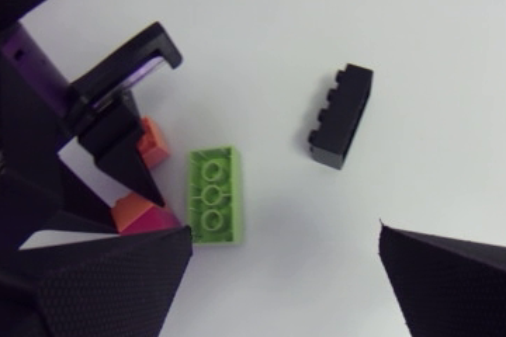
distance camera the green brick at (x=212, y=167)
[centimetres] 20.8 cm.
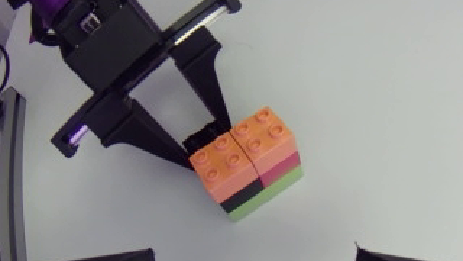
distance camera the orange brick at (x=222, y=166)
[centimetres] 20.6 cm.
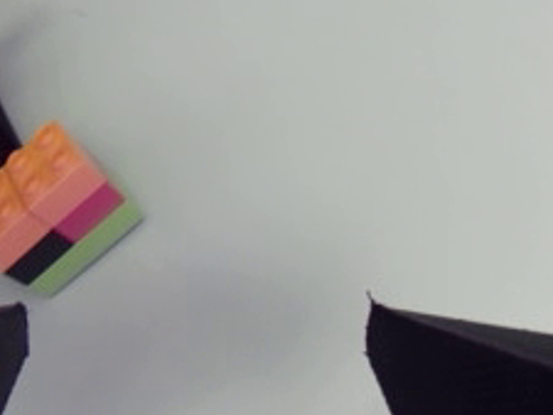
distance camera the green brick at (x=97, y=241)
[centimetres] 25.2 cm.
